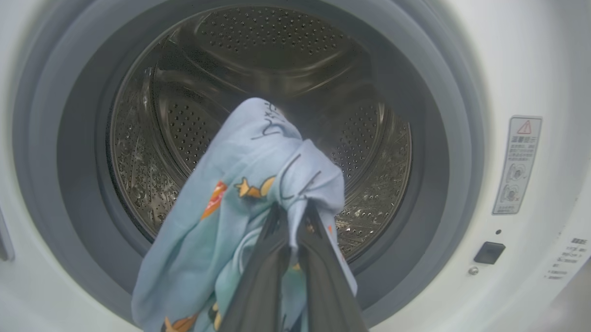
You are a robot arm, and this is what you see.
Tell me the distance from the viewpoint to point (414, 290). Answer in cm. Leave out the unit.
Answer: 19.5
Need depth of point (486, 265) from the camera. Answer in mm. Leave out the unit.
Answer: 180
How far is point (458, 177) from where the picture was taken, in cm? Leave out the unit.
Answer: 15.9
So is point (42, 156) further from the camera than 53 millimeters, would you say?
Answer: yes
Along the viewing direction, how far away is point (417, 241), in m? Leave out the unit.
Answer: 0.203
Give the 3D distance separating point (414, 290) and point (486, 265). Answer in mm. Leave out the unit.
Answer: 58
